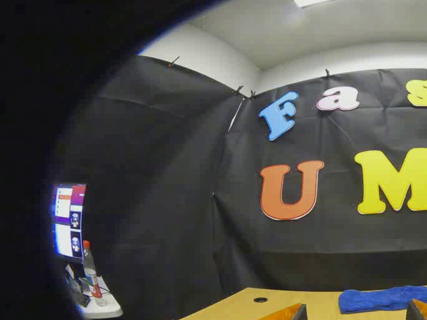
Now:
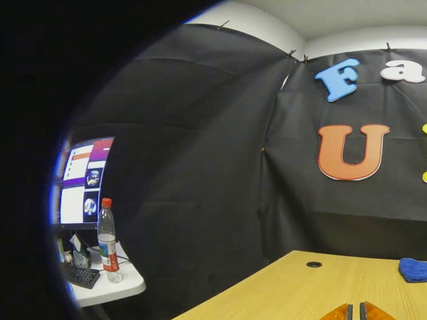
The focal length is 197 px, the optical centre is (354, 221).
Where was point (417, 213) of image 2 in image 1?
[355, 244]
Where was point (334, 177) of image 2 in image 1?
[276, 218]
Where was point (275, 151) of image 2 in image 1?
[224, 194]
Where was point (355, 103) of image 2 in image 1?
[293, 140]
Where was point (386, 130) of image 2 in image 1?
[321, 165]
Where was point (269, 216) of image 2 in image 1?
[225, 256]
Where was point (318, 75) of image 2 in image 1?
[261, 113]
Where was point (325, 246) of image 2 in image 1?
[276, 283]
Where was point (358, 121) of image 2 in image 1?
[295, 159]
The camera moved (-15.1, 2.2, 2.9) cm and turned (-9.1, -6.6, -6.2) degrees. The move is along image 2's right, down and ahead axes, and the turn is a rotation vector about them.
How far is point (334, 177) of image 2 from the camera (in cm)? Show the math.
Match in image 1: (276, 218)
Lens distortion: too large to triangulate
Depth by eye ≈ 78.0 cm
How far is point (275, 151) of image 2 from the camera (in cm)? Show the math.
Match in image 1: (224, 194)
Lens distortion: too large to triangulate
Depth by eye ≈ 80.9 cm
